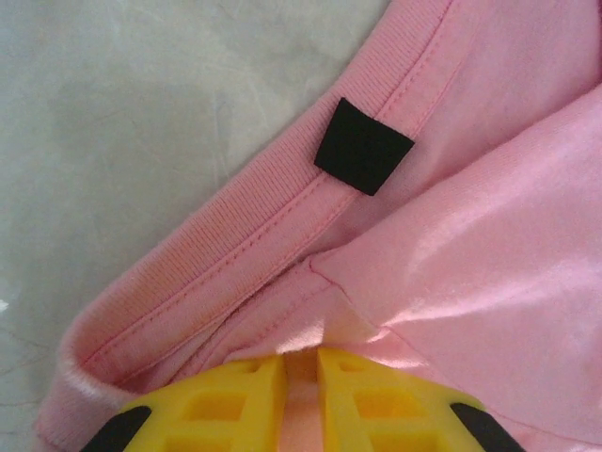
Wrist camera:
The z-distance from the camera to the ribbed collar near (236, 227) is 7.9 centimeters.
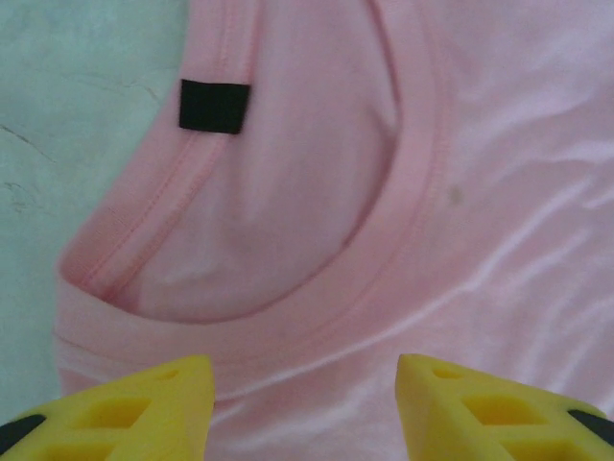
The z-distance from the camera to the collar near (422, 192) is 14.0 centimeters.
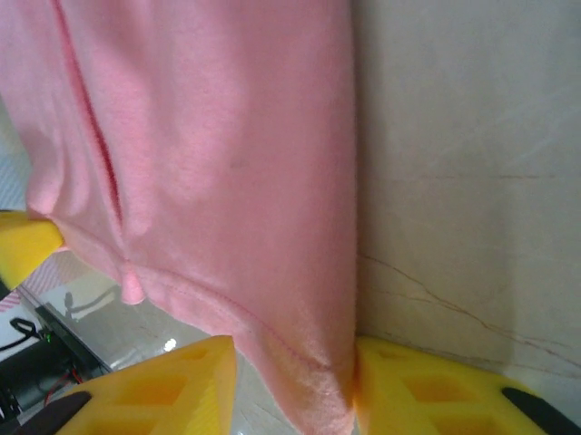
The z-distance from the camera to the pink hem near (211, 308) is 11.5 centimeters.
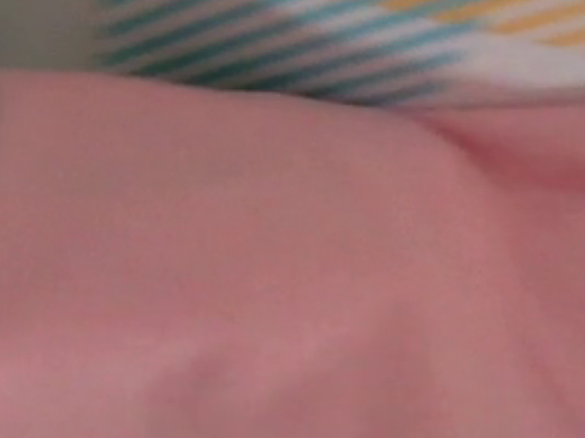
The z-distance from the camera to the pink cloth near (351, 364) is 20.1 centimeters.
